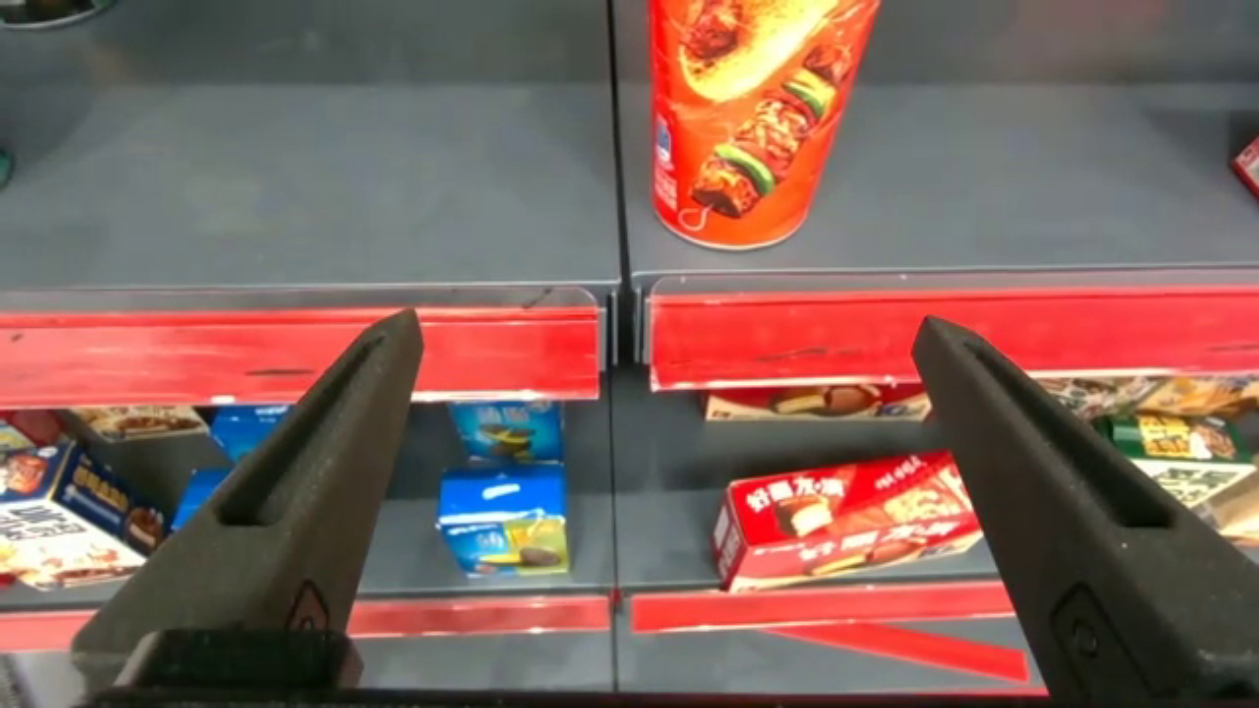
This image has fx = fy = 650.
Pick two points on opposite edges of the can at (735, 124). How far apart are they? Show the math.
True size ~ 6.1 cm
Opposite edges: (654, 124), (837, 124)
Size in the image = 837 - 654 = 183 px
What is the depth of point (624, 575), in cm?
52.5
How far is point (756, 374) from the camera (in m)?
0.258
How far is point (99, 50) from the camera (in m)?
0.342
